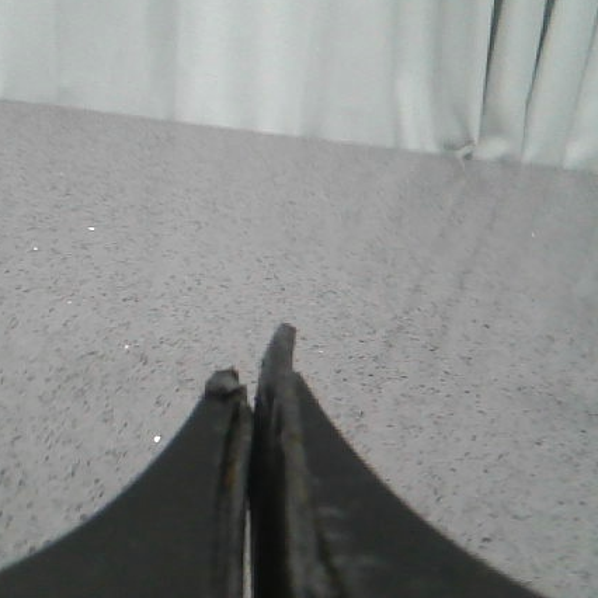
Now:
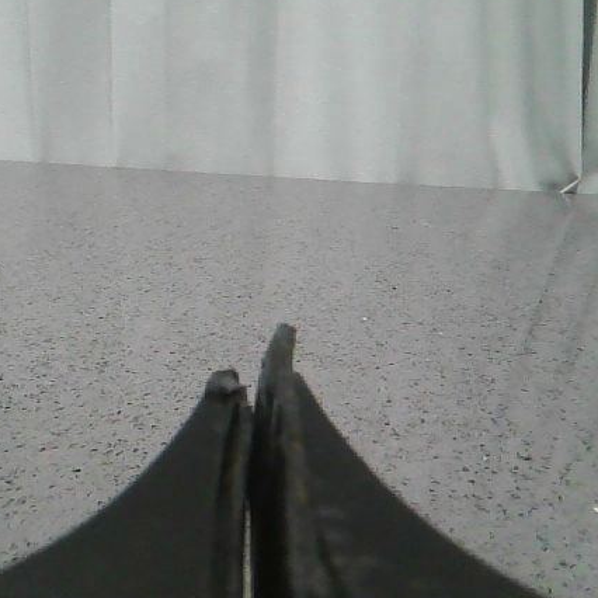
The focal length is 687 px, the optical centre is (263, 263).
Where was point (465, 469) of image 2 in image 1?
hidden
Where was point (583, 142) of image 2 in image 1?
[483, 107]
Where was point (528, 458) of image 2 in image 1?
hidden
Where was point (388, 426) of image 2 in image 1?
hidden
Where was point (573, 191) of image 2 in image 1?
[469, 155]
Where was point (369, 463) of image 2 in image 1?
hidden
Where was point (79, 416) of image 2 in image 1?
out of view
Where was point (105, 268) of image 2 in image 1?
out of view
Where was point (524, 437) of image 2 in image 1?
hidden
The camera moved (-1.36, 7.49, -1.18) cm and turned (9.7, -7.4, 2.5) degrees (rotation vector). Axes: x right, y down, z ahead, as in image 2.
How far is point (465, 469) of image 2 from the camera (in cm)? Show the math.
In image 1: hidden, so can't triangulate
Estimated depth ≈ 27.9 cm
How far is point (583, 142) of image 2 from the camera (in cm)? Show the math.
In image 1: (483, 107)
Lens distortion: small
Corrected for the turn = (483, 107) rotated by (-9.7, 7.4, -2.5) degrees = (574, 210)
Shift in y = 210 - 142 = 68 px
Pixels from centre = 210 - 263 = -53 px
Depth = (focal length × move down - pixels from centre × move ahead) / shift = (687 × 7.49 - (-53) × (-1.18)) / 68 = (5145.63 - 62.54) / 68 = 5083.09 / 68 = 74.8 cm
